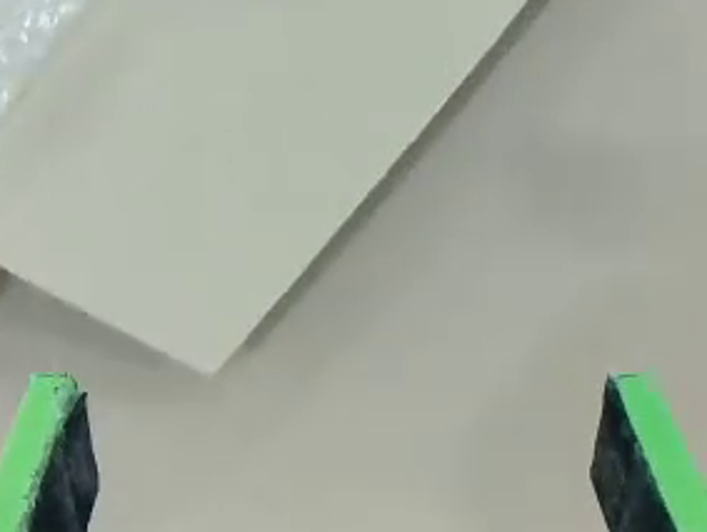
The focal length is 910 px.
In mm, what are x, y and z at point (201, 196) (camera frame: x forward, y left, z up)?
(313, 53, 24)

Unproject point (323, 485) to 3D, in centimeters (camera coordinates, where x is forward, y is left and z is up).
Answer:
(38.6, 1.4, -9.6)

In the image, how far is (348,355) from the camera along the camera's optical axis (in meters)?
0.379

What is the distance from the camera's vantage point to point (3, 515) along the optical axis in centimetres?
10.9

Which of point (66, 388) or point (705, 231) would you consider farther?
point (705, 231)

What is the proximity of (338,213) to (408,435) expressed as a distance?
0.347ft

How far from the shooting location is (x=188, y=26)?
0.280 m

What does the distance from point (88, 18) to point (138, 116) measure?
37 millimetres

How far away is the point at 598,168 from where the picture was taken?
36.8 cm

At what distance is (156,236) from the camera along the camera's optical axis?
31.2cm

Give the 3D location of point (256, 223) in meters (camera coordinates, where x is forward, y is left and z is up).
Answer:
(0.327, 0.035, 0.015)

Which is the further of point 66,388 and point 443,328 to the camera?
point 443,328

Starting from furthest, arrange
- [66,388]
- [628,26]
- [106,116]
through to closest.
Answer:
1. [628,26]
2. [106,116]
3. [66,388]

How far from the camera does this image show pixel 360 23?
0.306m

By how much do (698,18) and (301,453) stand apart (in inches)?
10.02

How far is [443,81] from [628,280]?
0.120 meters

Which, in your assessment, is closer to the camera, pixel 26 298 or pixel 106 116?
pixel 106 116

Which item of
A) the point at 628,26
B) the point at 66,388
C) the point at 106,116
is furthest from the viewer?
the point at 628,26

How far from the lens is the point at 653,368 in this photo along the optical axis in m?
0.378

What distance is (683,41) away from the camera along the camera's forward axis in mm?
362

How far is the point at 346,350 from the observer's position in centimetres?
37.8

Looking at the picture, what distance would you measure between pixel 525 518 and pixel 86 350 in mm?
205

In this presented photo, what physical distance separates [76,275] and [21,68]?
106 millimetres
